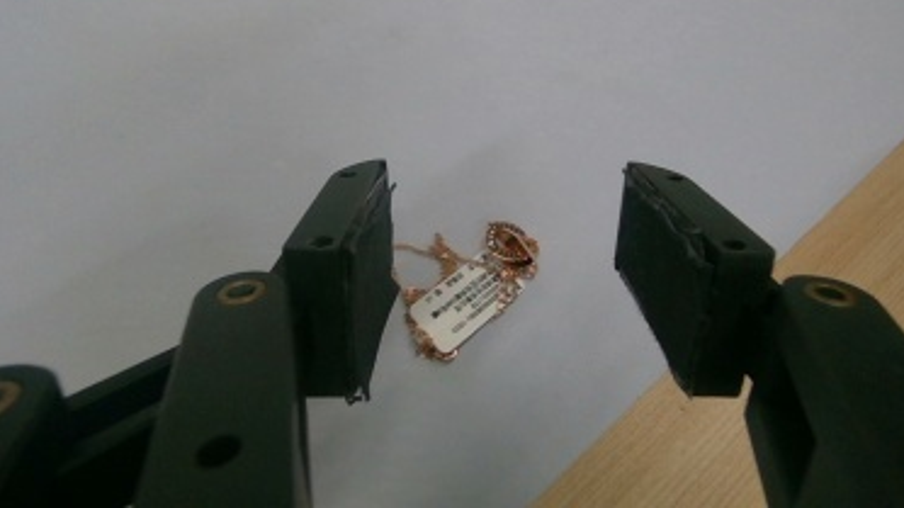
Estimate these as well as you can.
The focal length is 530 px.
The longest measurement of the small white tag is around 1 inch.
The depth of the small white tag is 5 inches.
